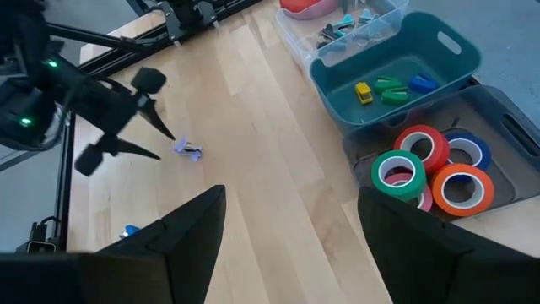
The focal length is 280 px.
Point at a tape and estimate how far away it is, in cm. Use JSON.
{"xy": [466, 208], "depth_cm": 31.4}
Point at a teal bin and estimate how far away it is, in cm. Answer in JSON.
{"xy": [428, 50], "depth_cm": 43.6}
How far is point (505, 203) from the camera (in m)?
0.33
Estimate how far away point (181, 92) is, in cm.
59.6
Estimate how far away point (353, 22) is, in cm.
53.1
